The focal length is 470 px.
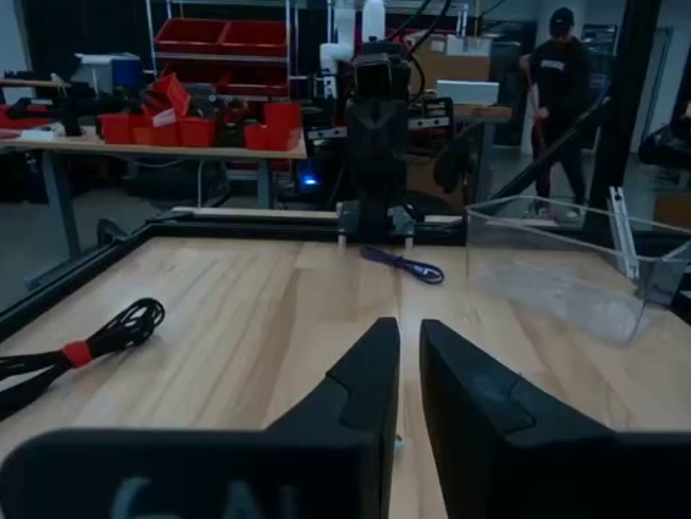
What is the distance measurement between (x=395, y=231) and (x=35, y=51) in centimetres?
481.1

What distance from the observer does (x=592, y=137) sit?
716mm

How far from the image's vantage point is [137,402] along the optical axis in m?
0.376

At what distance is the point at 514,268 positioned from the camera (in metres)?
0.574

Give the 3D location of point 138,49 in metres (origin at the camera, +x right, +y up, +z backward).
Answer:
(-1.860, 1.894, -4.319)

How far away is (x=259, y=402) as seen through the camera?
38.0 cm

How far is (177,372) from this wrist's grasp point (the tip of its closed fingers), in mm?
359

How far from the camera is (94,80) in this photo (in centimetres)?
409.8

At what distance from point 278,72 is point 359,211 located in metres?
3.625

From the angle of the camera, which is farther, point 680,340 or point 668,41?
point 668,41

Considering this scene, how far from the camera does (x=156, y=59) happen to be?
4.114 metres

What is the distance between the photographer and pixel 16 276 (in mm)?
2701

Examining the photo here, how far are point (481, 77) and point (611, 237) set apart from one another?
2.027 m

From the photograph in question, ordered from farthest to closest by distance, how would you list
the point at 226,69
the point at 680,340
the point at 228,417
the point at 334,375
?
the point at 226,69
the point at 680,340
the point at 228,417
the point at 334,375

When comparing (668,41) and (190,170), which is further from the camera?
(668,41)

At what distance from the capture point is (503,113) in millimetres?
2187

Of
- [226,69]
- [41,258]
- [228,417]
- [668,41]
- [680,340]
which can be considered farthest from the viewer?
[668,41]

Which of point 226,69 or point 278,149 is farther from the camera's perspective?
point 226,69

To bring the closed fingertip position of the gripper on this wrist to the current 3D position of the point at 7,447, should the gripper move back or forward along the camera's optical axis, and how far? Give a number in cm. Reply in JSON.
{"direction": "forward", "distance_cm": 22.1}

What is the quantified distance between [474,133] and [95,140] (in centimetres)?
187.5

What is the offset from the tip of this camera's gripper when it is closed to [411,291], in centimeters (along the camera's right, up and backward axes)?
(6.7, -2.1, -48.2)

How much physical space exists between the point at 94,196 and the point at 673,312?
14.399 feet

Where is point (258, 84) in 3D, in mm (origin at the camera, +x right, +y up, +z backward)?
(-712, 1444, -3901)

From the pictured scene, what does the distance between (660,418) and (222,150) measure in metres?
2.094

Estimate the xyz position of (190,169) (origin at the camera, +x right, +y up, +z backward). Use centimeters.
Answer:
(-88.6, 51.8, -274.3)

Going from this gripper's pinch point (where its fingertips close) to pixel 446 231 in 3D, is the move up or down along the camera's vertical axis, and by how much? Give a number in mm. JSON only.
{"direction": "up", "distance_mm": 67}

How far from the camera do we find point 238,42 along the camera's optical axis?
406.2 centimetres
